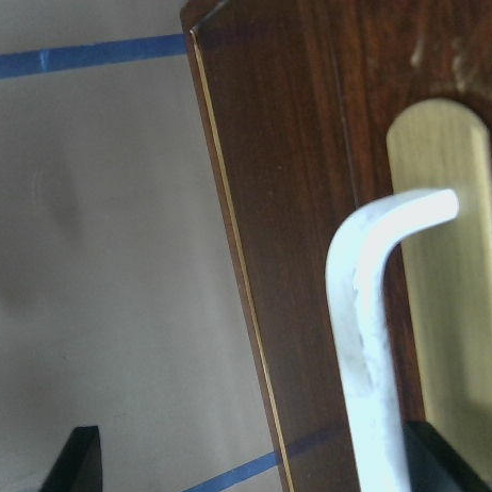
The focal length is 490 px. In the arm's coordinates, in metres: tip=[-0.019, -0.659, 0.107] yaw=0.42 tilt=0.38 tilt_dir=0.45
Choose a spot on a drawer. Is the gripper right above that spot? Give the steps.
Drawer: pixel (313, 160)
Going straight down, the gripper lands at: (158, 348)
Offset right in the picture ≈ 0.032 m
Offset up in the picture ≈ 0.089 m
Picture right, in the arm's axes = (cos(yaw), sin(yaw)) = (cos(0.42), sin(0.42)) = (0.913, 0.408)
Picture up, in the arm's axes = (-sin(yaw), cos(yaw)) = (-0.408, 0.913)
Move = offset right × picture right + offset up × picture up = 0.032 × (0.913, 0.408) + 0.089 × (-0.408, 0.913) = (-0.007, 0.094) m
New position = tip + move = (-0.019, -0.659) + (-0.007, 0.094) = (-0.026, -0.565) m
Distance to move = √((-0.007)² + 0.094²) = 0.094 m
Lined up (within 0.02 m)? 0.094 ≥ 0.02, so no
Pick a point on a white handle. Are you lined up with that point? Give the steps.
White handle: pixel (361, 321)
Going straight down, the gripper lands at: (158, 348)
Offset right in the picture ≈ 0.007 m
Offset up in the picture ≈ 0.046 m
Picture right, in the arm's axes = (cos(yaw), sin(yaw)) = (cos(0.42), sin(0.42)) = (0.913, 0.408)
Picture up, in the arm's axes = (-sin(yaw), cos(yaw)) = (-0.408, 0.913)
Move = offset right × picture right + offset up × picture up = 0.007 × (0.913, 0.408) + 0.046 × (-0.408, 0.913) = (-0.012, 0.045) m
New position = tip + move = (-0.019, -0.659) + (-0.012, 0.045) = (-0.031, -0.614) m
Distance to move = √((-0.012)² + 0.045²) = 0.047 m
Lined up (within 0.02 m)? 0.047 ≥ 0.02, so no
